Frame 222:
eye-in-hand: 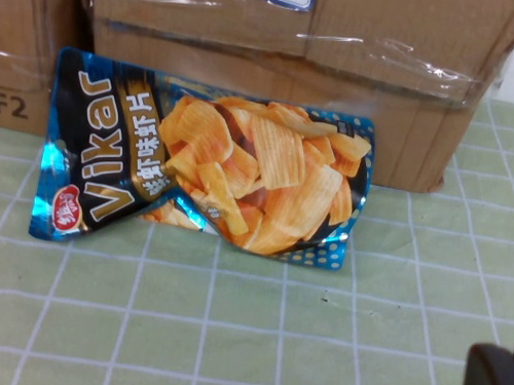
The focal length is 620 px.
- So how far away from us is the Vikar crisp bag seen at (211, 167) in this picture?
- 0.407 m.
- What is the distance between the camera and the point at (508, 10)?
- 0.382 m.
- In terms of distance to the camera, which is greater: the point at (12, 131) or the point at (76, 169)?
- The point at (12, 131).
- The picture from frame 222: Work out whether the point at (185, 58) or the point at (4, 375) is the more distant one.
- The point at (185, 58).
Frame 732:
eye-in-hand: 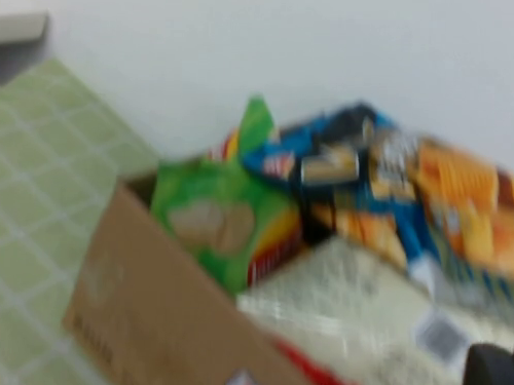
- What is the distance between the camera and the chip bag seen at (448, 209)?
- 0.370 m.
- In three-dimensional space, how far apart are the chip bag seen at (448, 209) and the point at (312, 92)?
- 0.160 m.
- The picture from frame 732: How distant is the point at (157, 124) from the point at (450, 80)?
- 0.255 m.
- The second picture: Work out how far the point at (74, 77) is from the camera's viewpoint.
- 0.548 m.
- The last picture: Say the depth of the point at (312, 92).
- 0.484 m.
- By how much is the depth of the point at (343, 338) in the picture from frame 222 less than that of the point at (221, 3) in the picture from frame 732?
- 0.110 m.
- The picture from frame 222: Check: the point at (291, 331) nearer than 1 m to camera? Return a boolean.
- True
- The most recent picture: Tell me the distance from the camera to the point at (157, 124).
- 0.554 m.
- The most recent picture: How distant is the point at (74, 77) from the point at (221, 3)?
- 0.146 m.
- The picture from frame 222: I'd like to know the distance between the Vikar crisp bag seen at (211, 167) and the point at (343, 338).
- 0.139 m.
